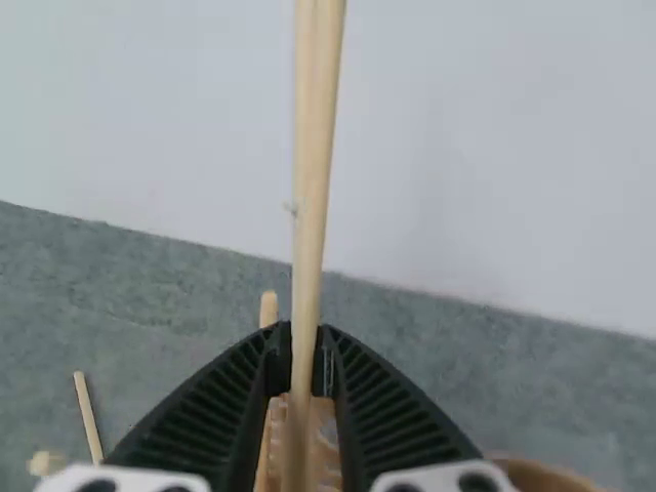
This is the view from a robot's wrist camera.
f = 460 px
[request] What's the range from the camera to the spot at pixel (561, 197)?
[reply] ~13.8 inches.
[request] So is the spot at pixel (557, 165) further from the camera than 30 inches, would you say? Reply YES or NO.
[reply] NO.
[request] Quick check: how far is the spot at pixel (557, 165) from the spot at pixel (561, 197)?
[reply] ~1.1 inches.
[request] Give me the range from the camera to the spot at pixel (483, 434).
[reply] ~13.3 inches.
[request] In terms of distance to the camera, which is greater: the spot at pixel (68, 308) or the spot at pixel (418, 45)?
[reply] The spot at pixel (68, 308).
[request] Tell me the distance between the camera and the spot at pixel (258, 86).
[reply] ~12.8 inches.
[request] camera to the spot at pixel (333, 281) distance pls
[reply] ~16.6 inches.
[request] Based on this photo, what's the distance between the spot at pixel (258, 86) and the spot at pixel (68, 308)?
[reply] ~8.6 inches.
